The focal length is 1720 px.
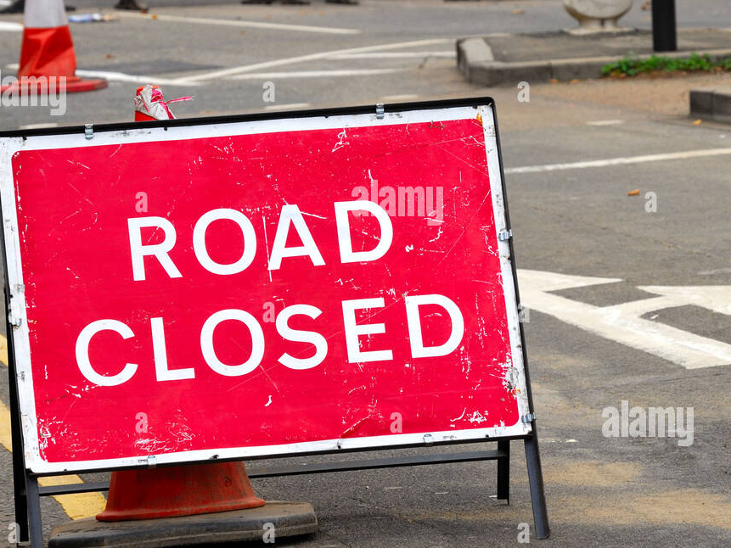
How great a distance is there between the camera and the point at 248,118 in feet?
16.2

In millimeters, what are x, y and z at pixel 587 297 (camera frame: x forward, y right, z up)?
(7510, 976, -103)

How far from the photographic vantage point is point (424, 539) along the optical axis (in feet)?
15.9

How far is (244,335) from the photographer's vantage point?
4.80m

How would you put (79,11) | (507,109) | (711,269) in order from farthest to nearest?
1. (79,11)
2. (507,109)
3. (711,269)

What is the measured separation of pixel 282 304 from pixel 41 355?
2.22 feet

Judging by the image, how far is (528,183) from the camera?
1014 cm

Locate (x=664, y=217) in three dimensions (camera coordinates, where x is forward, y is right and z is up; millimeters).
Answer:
(9062, 1584, 299)

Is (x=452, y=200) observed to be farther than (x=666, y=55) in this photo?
No

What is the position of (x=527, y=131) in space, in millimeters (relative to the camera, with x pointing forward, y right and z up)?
(12050, 1142, 1008)

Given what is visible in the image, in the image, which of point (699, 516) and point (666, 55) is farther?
point (666, 55)

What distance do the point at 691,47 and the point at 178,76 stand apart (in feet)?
14.7

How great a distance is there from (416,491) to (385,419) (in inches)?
24.5

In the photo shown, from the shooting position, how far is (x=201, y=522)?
4.80m

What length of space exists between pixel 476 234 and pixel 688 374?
67.4 inches

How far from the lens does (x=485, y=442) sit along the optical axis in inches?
196

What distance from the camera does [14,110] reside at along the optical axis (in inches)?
520

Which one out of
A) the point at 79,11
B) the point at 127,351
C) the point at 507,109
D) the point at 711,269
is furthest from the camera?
the point at 79,11

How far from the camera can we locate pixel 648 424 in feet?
19.0

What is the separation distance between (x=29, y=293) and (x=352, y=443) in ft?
3.23

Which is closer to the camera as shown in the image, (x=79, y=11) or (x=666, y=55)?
(x=666, y=55)

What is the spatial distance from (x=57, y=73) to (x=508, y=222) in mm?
9649

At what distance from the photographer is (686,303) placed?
727 centimetres
